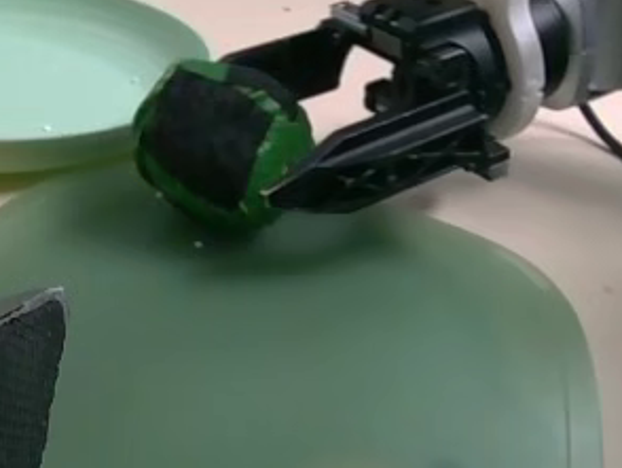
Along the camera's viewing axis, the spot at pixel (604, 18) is 12.7 inches out.
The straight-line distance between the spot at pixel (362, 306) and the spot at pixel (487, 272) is 2.2 inches.
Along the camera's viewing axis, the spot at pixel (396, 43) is 12.2 inches out.
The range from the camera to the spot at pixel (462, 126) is 11.3 inches.
